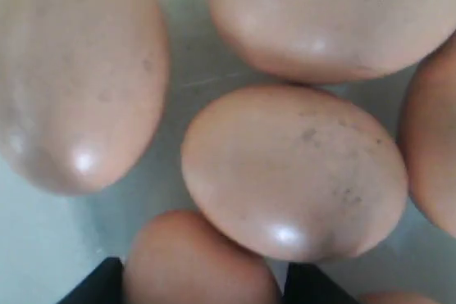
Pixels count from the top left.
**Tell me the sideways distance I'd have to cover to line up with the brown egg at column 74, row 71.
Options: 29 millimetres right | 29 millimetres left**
29 millimetres left

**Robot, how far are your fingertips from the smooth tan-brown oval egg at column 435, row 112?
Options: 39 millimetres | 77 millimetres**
77 millimetres

